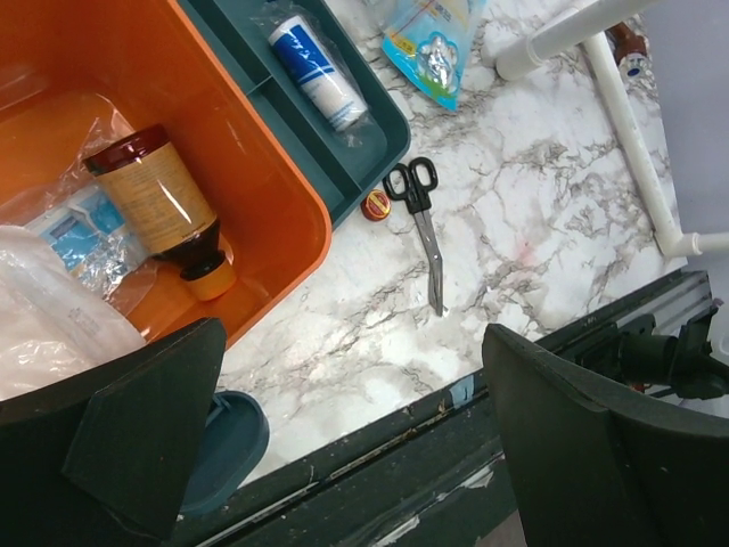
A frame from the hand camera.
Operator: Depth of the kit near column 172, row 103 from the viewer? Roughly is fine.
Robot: roughly 22 centimeters
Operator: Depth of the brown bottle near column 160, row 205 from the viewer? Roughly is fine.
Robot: roughly 23 centimeters
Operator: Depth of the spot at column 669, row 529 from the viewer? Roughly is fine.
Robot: roughly 6 centimeters
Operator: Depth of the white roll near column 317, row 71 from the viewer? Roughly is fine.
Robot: roughly 33 centimeters
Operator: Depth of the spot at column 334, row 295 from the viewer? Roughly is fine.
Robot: roughly 35 centimeters
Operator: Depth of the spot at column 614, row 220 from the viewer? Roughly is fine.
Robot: roughly 61 centimeters
